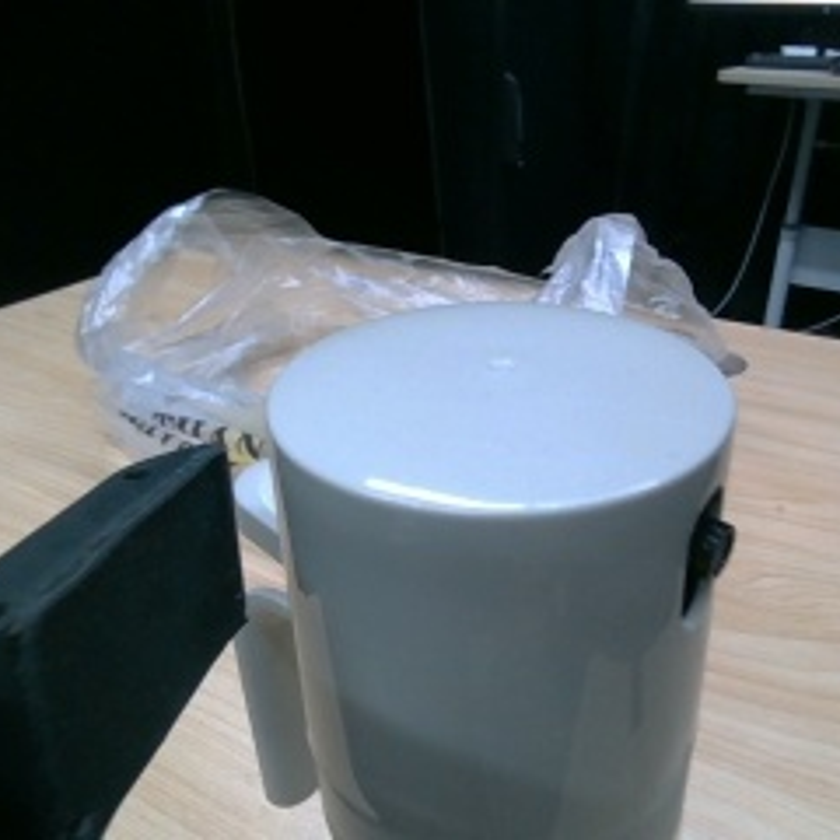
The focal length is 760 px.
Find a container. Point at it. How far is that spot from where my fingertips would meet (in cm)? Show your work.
Where the fingertips would meet: at (587, 464), depth ≈ 11.2 cm
Container: at (505, 561), depth ≈ 7.3 cm
Forward = object depth − fingertip depth = 7.3 − 11.2 = -3.9 cm
Right of the fingertips ≈ -1.1 cm
Down from the fingertips ≈ 0.7 cm
Distance = √(forward² + right² + down²) = √((-3.9)² + (-1.1)² + 0.7²) = 4.1 cm
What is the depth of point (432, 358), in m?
0.100
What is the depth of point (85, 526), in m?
0.070
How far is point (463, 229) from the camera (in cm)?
165.0
